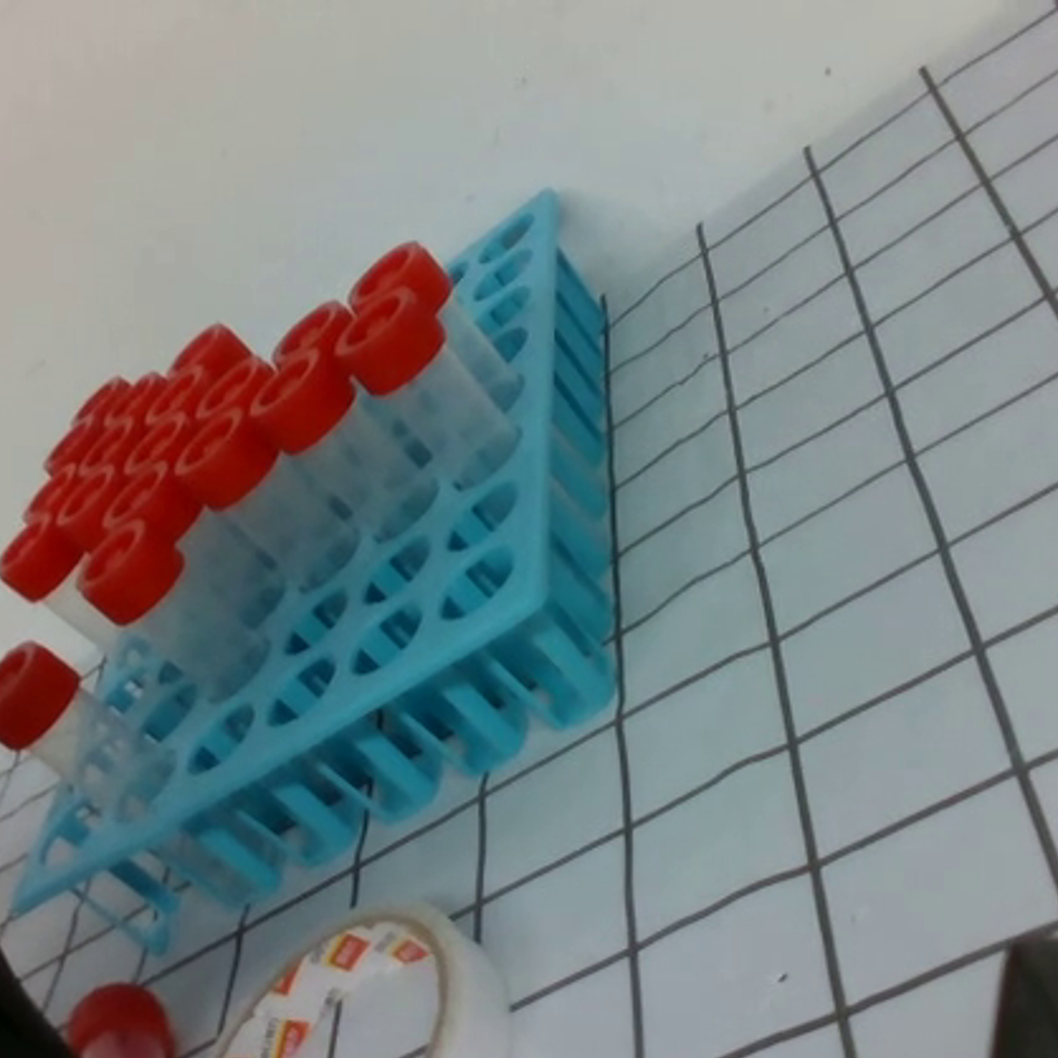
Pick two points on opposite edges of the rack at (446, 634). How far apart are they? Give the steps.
Actual size ≈ 22.5 cm
Edge pixels: (135, 937), (604, 396)
Apparent size = √((604 - 135)² + (937 - 396)²) = 716 px
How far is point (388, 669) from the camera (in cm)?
38.3
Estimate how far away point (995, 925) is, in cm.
28.1
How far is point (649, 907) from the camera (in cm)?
34.0
